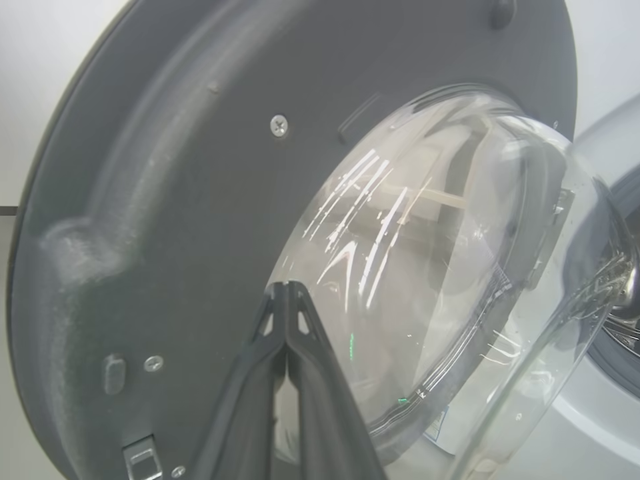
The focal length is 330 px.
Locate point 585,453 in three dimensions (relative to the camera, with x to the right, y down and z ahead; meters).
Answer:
(0.349, 0.280, 0.448)

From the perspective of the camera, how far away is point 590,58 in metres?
0.309

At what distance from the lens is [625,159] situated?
33.1 centimetres

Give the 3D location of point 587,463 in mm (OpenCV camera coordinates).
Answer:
(354, 297, 451)

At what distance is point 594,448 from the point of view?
0.439 metres

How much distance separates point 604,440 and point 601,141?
1.220ft

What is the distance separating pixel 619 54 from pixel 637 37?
0.017 m

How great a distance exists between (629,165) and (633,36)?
117 millimetres

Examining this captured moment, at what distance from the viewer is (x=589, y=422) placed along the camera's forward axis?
43.5 cm

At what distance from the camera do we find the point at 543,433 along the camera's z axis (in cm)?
47.2

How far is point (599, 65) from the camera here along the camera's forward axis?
1.006ft

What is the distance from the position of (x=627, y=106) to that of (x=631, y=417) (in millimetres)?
363

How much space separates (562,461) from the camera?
0.471 metres

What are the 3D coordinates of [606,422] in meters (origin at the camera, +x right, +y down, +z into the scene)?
(0.356, 0.227, 0.425)

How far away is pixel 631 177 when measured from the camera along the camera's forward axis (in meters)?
0.334

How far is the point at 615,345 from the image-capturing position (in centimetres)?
39.8
